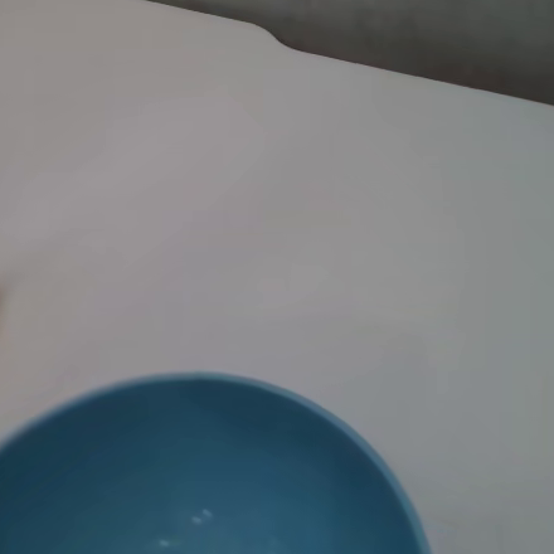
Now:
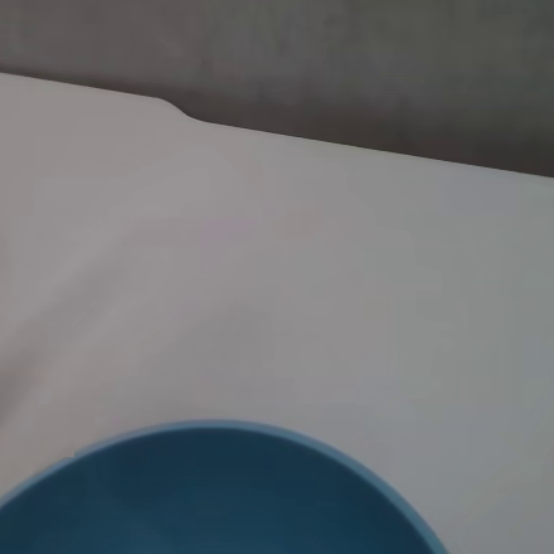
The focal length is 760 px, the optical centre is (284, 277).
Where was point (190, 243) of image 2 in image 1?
[281, 176]
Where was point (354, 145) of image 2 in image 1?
[450, 82]
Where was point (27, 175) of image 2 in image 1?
[126, 98]
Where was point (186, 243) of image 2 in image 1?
[277, 176]
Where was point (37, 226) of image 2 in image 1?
[135, 150]
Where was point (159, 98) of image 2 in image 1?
[253, 24]
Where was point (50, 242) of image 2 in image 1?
[148, 167]
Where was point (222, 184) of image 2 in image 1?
[314, 117]
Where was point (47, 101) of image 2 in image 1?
[145, 22]
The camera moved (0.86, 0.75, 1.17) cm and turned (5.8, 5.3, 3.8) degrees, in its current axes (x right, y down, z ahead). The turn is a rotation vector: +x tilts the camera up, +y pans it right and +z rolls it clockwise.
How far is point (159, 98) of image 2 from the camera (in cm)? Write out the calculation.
In image 1: (253, 24)
Lens distortion: small
Corrected for the turn = (253, 24) rotated by (-5.8, -5.3, -3.8) degrees = (170, 110)
Parallax in y = 110 - 98 = 12 px
Pixels from centre = 110 - 277 = -167 px
Depth = (focal length * move down - pixels from centre * move ahead) / parallax = (760 * 0.75 - (-167) * 1.17) / 12 = (570 - (-195.39)) / 12 = 765.39 / 12 = 63.8 cm
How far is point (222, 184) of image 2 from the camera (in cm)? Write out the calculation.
In image 1: (314, 117)
Lens distortion: small
Corrected for the turn = (314, 117) rotated by (-5.8, -5.3, -3.8) degrees = (236, 196)
Parallax in x = 236 - 222 = 14 px
Pixels from centre = 236 - 284 = -48 px
Depth = (focal length * move right - pixels from centre * move ahead) / parallax = (760 * 0.86 - (-48) * 1.17) / 14 = (653.6 - (-56.16)) / 14 = 709.76 / 14 = 50.7 cm
